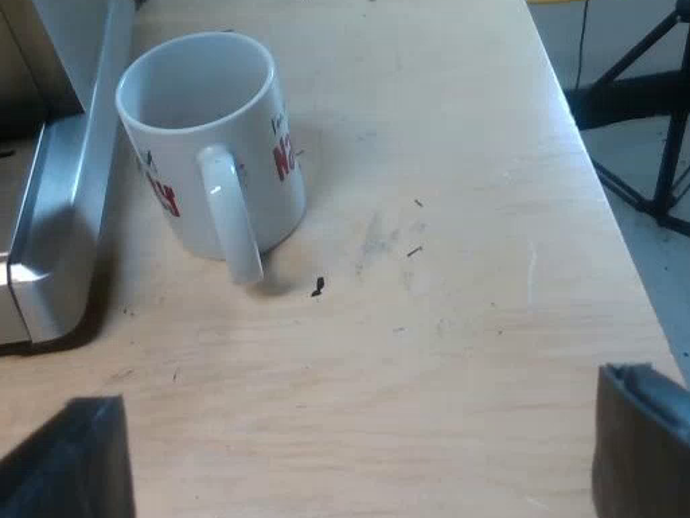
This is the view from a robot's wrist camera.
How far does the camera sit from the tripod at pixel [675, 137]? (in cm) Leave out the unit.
127.9
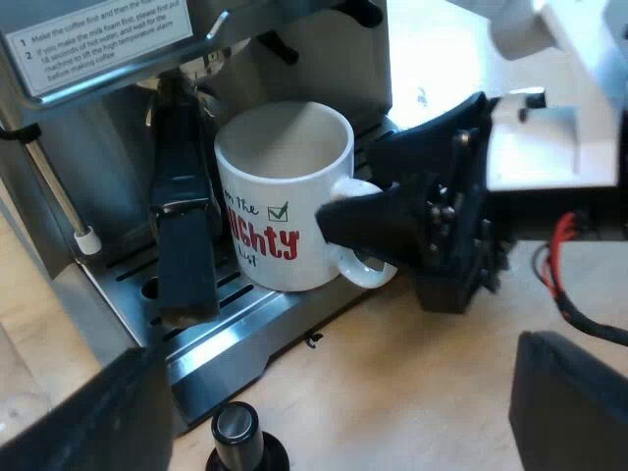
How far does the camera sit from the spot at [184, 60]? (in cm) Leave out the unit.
25.0
